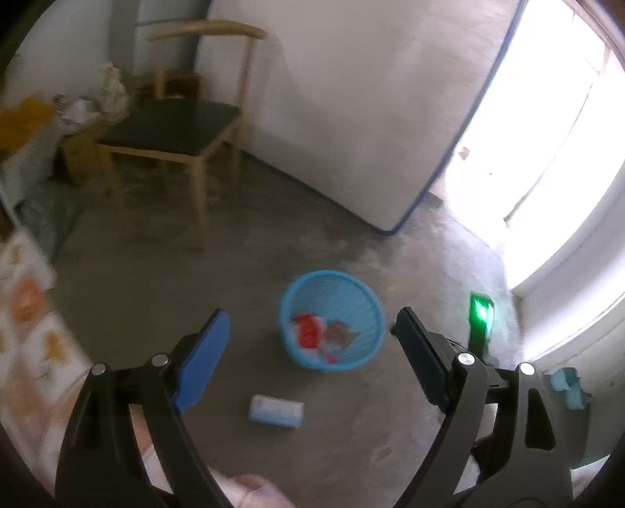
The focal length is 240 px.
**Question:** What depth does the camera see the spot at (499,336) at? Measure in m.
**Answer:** Approximately 0.890 m

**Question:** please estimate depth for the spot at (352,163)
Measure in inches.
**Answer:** Approximately 38.2 in

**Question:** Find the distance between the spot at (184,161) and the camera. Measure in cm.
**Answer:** Approximately 50.1 cm

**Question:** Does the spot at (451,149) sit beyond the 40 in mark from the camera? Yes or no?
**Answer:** No

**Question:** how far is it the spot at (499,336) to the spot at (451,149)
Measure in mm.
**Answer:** Approximately 932 mm

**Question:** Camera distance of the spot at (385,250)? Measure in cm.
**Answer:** Approximately 103.2 cm

